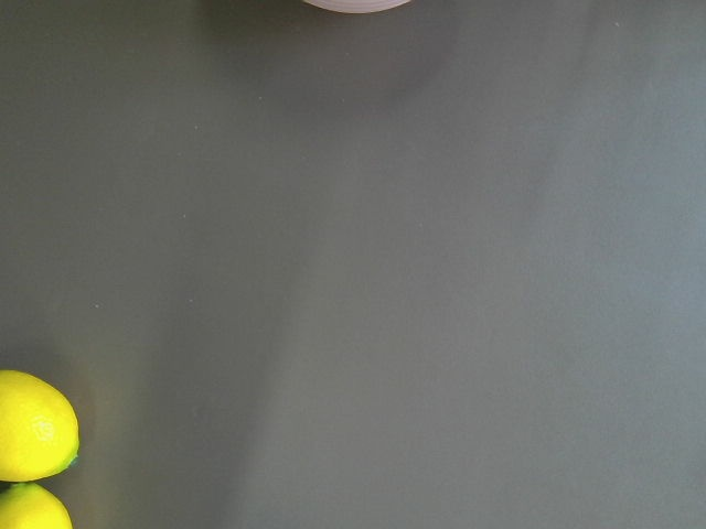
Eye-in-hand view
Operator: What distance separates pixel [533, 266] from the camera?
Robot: That's 38.8 cm.
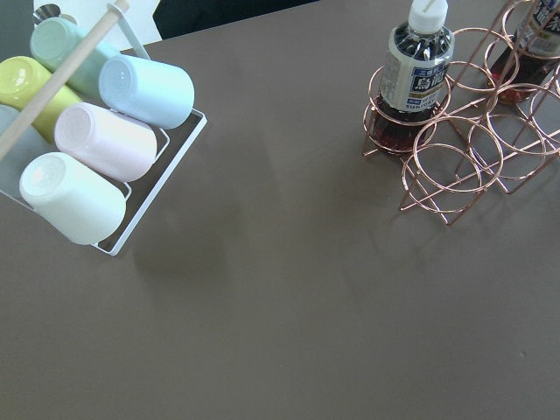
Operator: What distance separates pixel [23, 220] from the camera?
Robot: That's 54.6 cm.
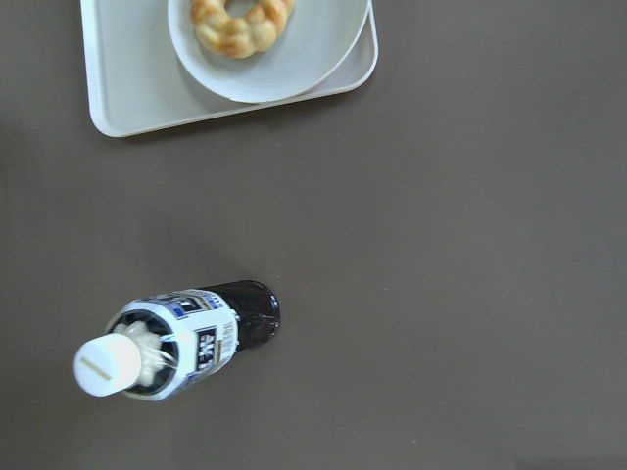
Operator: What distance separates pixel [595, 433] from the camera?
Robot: That's 36.2 cm.
